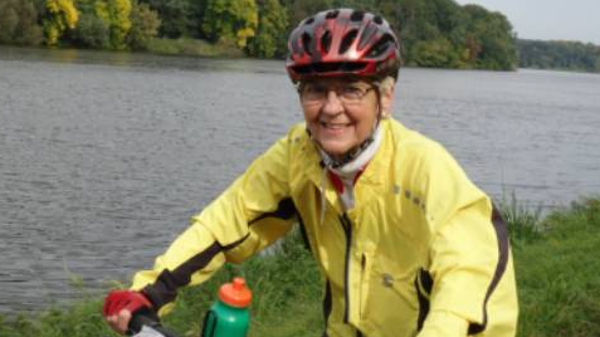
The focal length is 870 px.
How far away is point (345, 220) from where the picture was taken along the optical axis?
9.67 feet

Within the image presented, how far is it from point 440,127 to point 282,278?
27965 millimetres

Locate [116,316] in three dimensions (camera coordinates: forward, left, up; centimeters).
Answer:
(271, 58, -47)

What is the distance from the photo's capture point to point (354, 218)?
2.90 m

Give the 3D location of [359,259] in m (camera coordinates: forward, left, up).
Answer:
(2.92, -0.20, -0.31)

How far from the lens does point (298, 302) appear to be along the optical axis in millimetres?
8586

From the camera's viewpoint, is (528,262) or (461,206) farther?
(528,262)

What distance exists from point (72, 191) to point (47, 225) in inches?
118

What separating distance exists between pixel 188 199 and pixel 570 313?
478 inches

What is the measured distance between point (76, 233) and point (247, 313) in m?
12.1

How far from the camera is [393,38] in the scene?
9.48 feet

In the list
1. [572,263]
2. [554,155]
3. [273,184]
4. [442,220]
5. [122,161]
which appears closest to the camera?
[442,220]

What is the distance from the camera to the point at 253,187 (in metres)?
3.21

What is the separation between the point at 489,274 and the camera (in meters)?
2.57

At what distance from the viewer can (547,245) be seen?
983cm

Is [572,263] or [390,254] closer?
[390,254]

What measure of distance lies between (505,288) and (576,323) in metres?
3.90

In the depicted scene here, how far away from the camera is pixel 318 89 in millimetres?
2832

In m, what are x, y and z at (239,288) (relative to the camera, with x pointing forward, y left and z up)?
(2.47, 0.17, -0.34)

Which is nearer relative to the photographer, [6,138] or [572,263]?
[572,263]

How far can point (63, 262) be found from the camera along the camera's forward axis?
12.3 meters

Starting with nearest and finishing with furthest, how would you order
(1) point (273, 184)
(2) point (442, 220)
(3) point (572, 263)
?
(2) point (442, 220) < (1) point (273, 184) < (3) point (572, 263)

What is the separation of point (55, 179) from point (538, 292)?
13501 millimetres
